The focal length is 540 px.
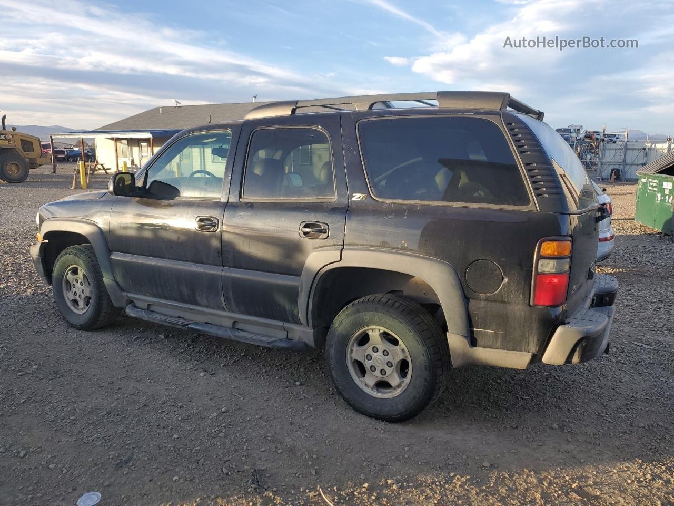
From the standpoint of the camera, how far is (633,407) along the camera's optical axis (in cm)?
358

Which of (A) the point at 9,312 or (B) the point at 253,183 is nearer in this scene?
(B) the point at 253,183

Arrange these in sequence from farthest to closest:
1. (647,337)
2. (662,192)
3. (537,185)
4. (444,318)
1. (662,192)
2. (647,337)
3. (444,318)
4. (537,185)

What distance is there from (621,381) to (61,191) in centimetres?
2279

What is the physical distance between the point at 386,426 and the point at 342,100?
2.17m

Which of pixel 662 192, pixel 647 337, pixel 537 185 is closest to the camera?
pixel 537 185

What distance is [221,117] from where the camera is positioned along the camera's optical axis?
34312mm

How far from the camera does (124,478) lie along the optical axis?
9.08ft

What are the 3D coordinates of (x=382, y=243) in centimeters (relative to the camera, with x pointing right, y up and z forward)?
(27, 6, 323)

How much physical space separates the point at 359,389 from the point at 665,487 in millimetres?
1698

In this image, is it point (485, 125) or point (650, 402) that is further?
point (650, 402)

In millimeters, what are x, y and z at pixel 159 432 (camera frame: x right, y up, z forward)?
(-1054, -1070, 3205)

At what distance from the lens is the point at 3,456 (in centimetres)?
296

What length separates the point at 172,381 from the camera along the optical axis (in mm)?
3934

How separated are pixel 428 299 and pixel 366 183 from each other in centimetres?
82

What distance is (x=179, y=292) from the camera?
417cm

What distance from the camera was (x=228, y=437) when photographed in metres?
3.18

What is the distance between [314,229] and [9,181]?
85.5 feet

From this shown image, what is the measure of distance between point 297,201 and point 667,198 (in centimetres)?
971

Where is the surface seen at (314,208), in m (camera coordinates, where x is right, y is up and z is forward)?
(-0.15, 0.29, 3.51)

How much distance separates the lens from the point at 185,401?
3.62m

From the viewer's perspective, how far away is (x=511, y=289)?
2916 millimetres

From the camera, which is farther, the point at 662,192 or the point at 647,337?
the point at 662,192
